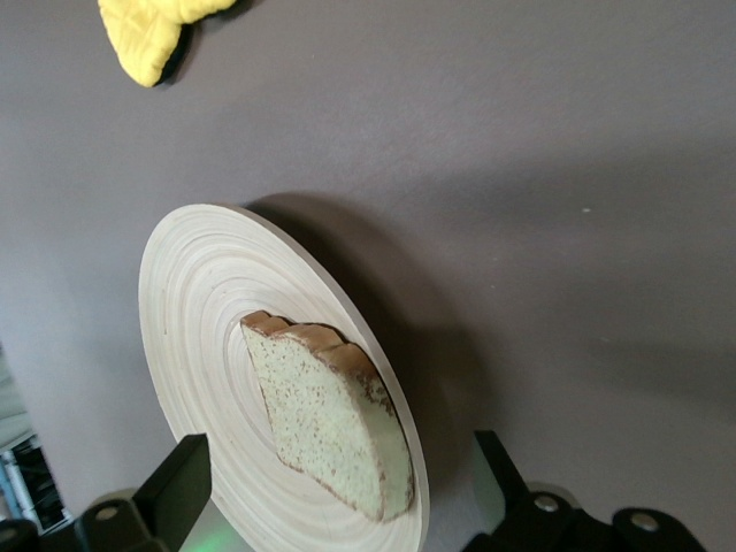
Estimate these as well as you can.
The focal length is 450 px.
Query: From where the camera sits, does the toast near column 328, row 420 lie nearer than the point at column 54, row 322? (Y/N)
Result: Y.
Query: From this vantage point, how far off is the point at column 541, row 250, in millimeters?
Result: Close to 199 mm.
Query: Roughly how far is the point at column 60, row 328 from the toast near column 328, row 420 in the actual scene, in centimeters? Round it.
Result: Straight line: 68 cm.
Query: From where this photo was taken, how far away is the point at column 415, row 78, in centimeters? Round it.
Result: I'd say 21 cm.
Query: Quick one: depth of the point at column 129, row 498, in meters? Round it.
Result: It's 0.11 m away.
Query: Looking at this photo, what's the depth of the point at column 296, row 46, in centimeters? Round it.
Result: The point at column 296, row 46 sits about 25 cm away.
